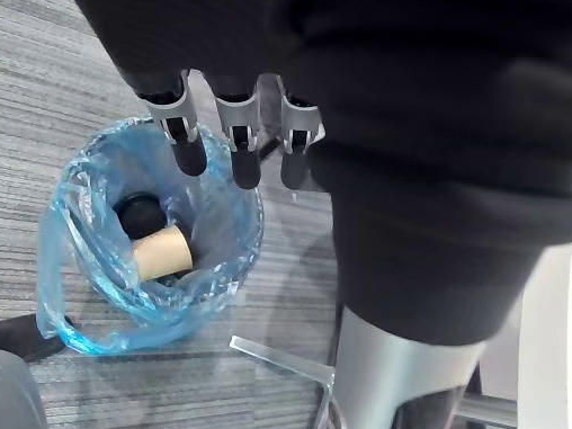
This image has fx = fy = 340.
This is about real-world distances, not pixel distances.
Question: From the spot at pixel (283, 62), how far is the spot at pixel (101, 177)?
Answer: 359mm

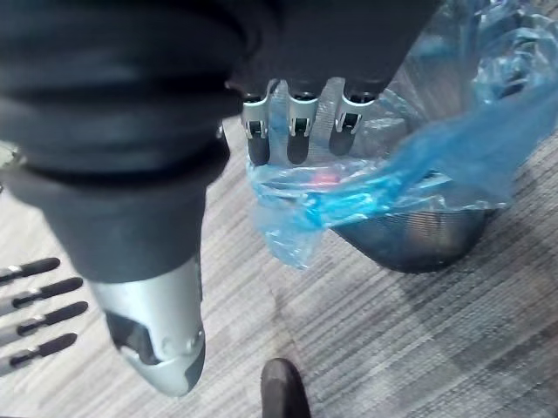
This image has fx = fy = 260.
Question: From the spot at pixel (231, 178), how far is the spot at pixel (175, 204)?
Answer: 734mm

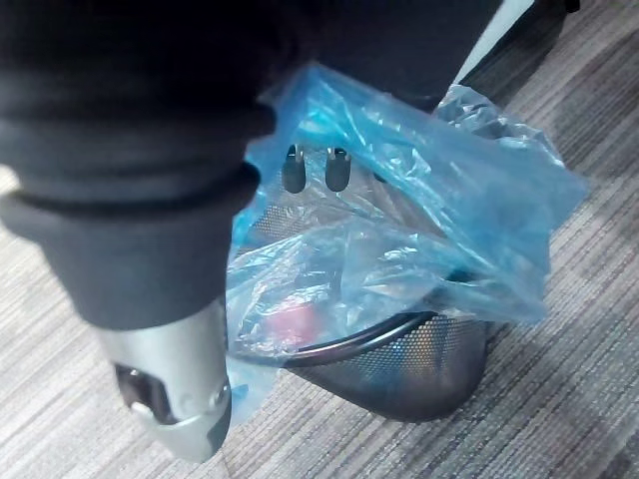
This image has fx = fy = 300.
Question: From the spot at pixel (618, 69), how far is the spot at pixel (194, 384)?
Answer: 775mm

